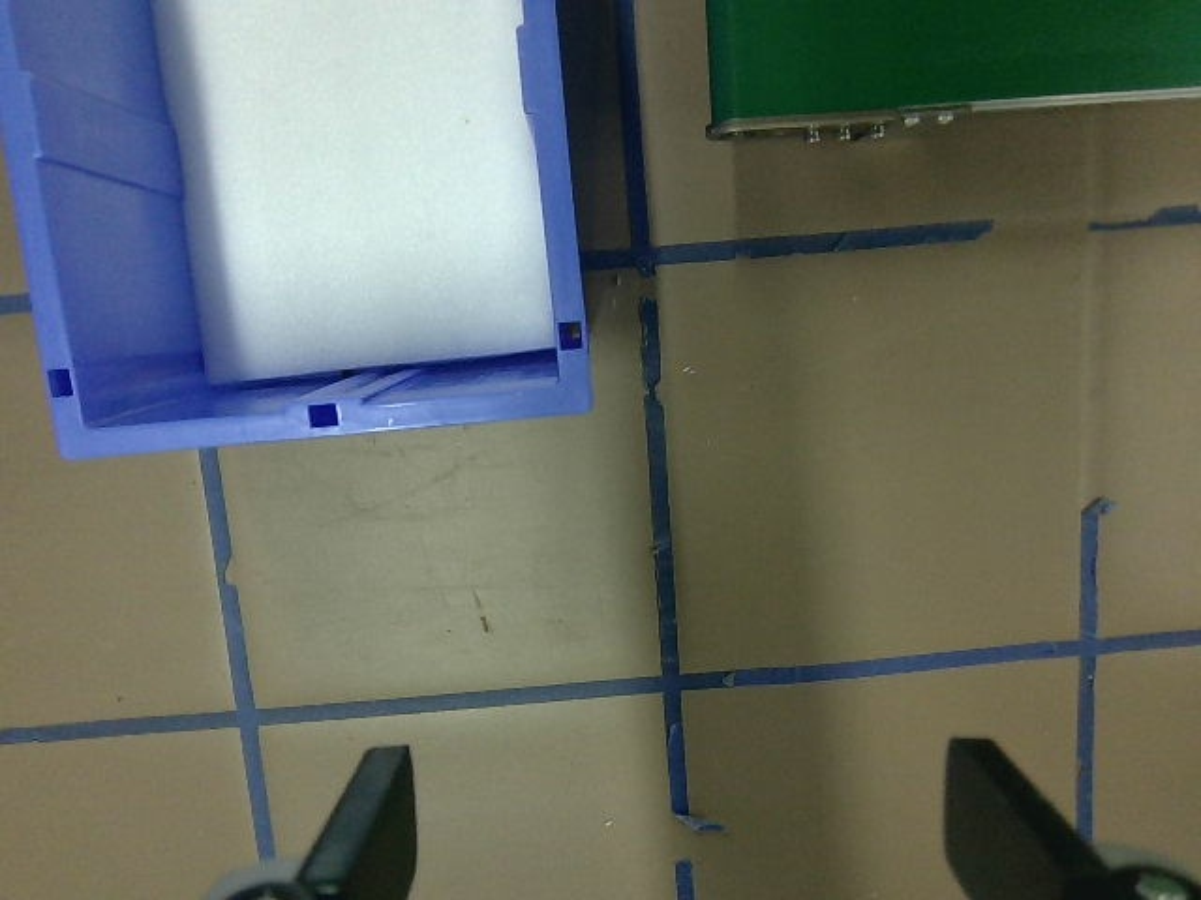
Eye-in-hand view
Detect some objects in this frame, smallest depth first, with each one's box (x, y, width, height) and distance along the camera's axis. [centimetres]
1. blue plastic bin: [0, 0, 591, 458]; 34.3 cm
2. green metal box: [707, 0, 494, 141]; 37.2 cm
3. white foam sheet: [154, 0, 400, 382]; 41.3 cm

